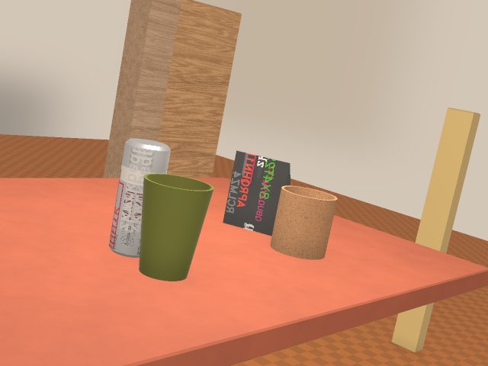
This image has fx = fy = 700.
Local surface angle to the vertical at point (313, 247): 1°
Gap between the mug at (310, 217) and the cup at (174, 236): 191 mm
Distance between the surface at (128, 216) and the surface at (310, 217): 264 mm
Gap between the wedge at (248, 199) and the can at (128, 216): 232 mm
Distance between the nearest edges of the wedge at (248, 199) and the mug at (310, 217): 23 mm
